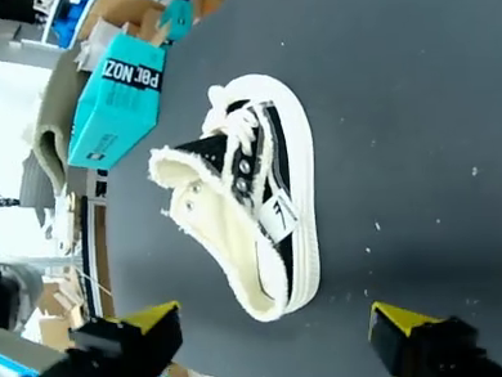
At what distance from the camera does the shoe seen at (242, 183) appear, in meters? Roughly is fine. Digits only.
0.21

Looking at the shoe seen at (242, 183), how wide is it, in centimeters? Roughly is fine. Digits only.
17

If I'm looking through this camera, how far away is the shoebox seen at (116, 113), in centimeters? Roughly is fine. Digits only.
45

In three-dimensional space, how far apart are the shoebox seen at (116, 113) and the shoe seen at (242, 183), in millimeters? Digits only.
403

